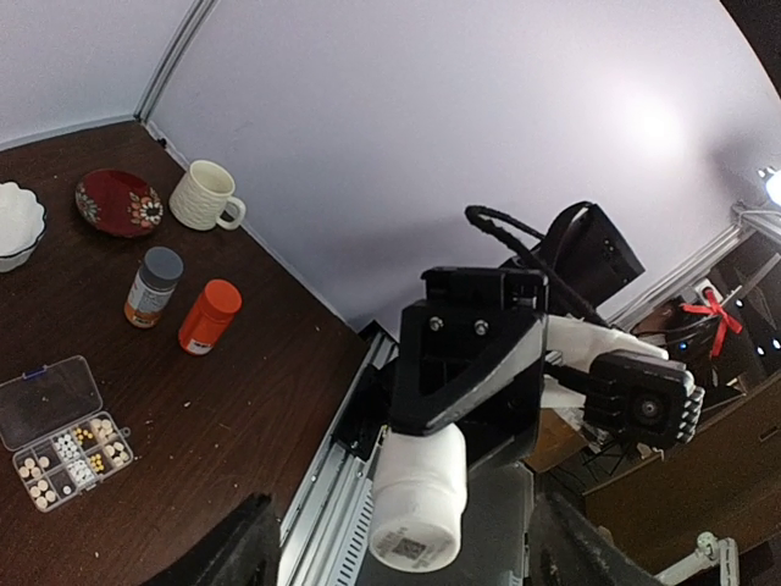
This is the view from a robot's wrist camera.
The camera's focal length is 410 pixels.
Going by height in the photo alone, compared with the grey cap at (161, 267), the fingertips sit lower.
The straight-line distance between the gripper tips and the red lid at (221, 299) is 0.442 metres.
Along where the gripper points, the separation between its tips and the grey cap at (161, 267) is 0.341 metres.
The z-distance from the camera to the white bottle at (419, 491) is 0.104 metres.
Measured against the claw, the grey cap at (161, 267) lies left.
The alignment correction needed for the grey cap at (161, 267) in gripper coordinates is 0.287 metres to the left and 0.049 metres down.
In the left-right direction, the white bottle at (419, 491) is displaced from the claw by 0.004 metres to the right.
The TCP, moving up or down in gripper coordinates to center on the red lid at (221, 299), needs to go 0.101 metres down.
